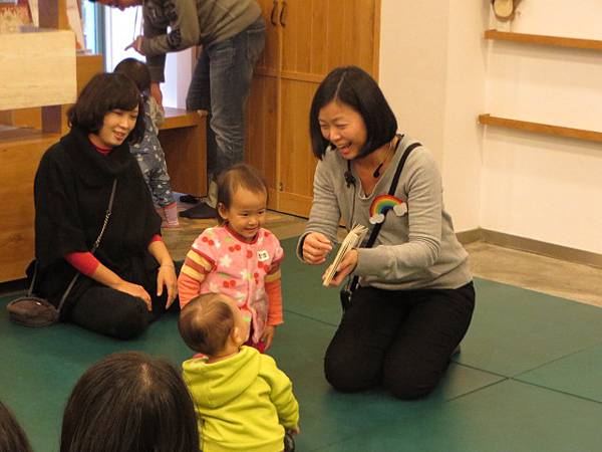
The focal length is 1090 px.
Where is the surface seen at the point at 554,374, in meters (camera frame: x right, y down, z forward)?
(0.80, 0.47, 3.45)

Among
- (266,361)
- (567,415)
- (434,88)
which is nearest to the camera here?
(266,361)

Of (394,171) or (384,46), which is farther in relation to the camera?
(384,46)

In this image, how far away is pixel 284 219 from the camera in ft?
18.2

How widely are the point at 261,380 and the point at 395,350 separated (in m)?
0.84

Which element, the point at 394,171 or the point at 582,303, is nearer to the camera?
the point at 394,171

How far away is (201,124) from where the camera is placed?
587cm

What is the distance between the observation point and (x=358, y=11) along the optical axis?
503 cm

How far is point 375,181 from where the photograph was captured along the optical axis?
129 inches

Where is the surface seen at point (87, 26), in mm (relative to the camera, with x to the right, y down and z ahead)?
(-1569, -1465, 7992)

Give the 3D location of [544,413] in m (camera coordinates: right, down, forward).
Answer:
(0.71, 0.54, 3.15)

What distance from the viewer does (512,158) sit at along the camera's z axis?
198 inches

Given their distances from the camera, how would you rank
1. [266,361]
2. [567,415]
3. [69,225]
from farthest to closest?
[69,225]
[567,415]
[266,361]

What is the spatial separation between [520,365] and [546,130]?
1591 mm

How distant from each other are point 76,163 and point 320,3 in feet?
6.22

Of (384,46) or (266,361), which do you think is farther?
(384,46)

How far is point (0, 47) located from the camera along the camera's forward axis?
391cm

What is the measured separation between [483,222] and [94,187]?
7.02 ft

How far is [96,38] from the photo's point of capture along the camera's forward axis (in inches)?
316

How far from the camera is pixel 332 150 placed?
11.0 ft

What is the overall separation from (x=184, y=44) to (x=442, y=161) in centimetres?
137

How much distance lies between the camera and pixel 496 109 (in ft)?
16.6

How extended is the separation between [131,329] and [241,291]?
65cm
